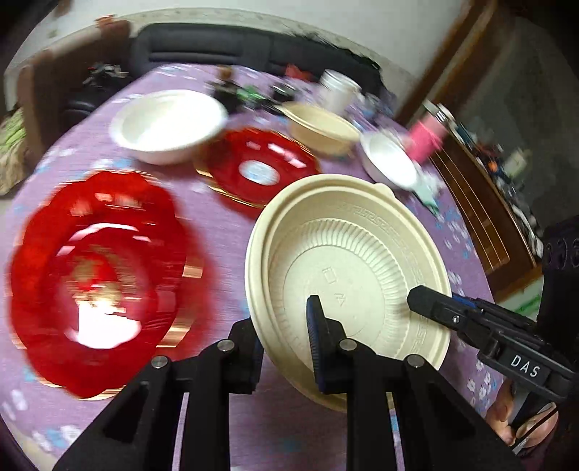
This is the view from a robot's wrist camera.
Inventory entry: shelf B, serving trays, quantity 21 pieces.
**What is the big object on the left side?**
It is a shiny, round red dish.

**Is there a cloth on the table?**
Yes, a patterned one.

**How far does the camera sit from the point at (336, 90) (inches)? Number only.**
16.3

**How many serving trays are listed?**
The entry lists 21 pieces.

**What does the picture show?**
A black gripper holds a cream plastic dish over a table with a patterned purple cloth, where other dishes and assorted items are set out.

